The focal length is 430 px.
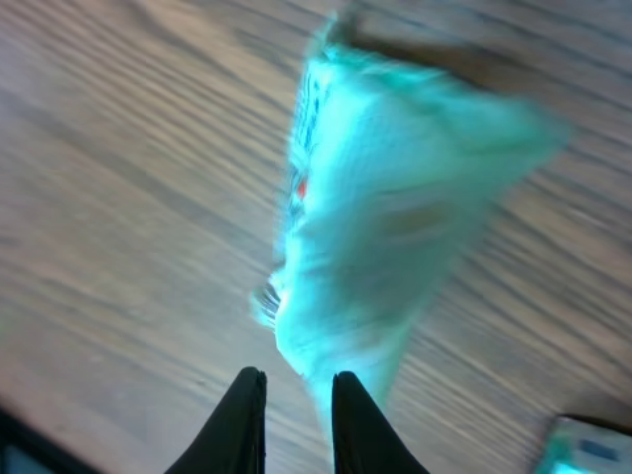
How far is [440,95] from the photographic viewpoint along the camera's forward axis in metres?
0.129

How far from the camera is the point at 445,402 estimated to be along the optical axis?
0.617ft

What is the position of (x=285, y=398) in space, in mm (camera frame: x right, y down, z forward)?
(-16, 84, 223)

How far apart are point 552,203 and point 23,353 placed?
341mm

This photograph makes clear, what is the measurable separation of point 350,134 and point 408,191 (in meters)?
0.027

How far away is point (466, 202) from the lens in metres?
0.143

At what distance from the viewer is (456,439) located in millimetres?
196

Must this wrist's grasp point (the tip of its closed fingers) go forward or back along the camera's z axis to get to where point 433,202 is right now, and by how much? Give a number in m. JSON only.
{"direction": "forward", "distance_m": 0.050}

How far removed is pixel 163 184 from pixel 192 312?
6.9cm

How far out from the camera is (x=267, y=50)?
144 millimetres

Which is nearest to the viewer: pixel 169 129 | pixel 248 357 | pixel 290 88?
pixel 290 88

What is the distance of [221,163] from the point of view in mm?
171

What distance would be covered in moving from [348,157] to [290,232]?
44 millimetres

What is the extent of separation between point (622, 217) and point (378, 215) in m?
0.074

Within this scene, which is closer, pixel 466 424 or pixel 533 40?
pixel 533 40

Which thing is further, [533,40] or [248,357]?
[248,357]

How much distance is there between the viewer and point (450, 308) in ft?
0.544

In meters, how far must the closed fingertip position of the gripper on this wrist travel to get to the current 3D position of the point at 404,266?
0.077

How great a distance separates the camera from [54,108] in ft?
0.615

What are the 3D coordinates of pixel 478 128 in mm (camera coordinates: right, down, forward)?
(50, -33, 130)

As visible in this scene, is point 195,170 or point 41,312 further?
point 41,312

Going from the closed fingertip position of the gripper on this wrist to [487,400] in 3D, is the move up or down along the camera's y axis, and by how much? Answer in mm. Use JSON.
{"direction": "down", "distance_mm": 35}

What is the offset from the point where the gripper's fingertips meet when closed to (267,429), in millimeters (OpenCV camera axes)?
(-26, 75, 146)

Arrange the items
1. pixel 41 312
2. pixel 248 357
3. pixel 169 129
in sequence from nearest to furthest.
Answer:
pixel 169 129 → pixel 248 357 → pixel 41 312

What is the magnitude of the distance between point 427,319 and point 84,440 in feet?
0.988

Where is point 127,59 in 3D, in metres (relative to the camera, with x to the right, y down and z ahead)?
(-0.073, -0.069, 0.164)

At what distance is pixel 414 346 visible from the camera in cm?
18.0
